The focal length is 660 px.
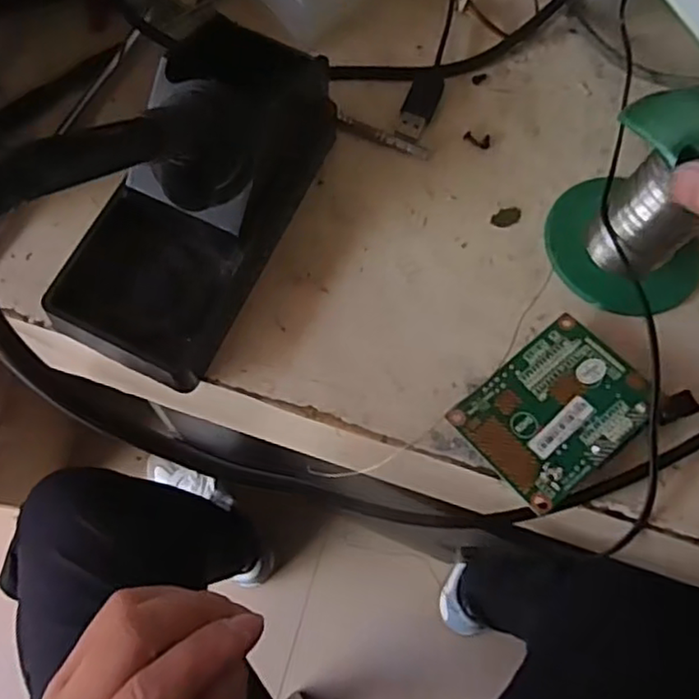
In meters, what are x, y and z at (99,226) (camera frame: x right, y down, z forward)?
(-0.108, -0.053, 0.271)

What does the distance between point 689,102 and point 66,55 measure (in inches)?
11.51

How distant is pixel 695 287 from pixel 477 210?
0.102 metres

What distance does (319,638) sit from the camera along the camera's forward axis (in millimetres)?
973

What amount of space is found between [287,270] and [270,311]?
0.070 feet

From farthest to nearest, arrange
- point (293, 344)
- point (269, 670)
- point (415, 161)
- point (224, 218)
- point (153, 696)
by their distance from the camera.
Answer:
point (269, 670) > point (415, 161) > point (293, 344) > point (224, 218) > point (153, 696)

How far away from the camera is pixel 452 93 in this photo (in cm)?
33.5

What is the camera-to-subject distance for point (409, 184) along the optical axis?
0.318m

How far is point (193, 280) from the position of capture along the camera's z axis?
0.281 m

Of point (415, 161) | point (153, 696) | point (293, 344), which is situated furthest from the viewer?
point (415, 161)

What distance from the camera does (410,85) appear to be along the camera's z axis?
1.076ft

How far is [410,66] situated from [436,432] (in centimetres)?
18.8

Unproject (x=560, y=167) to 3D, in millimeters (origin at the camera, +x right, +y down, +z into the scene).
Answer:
(102, -90, 330)

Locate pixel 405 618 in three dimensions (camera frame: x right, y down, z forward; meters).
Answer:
(0.077, 0.388, 0.993)

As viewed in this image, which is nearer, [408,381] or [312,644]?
[408,381]

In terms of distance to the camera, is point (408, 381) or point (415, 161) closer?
point (408, 381)

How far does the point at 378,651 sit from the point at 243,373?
821 mm

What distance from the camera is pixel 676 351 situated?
30.4cm

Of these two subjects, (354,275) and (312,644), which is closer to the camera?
(354,275)

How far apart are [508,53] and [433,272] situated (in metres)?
0.134

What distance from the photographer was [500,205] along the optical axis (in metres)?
0.321

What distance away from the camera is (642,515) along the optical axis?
0.280 m

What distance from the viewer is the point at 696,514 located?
0.286 metres
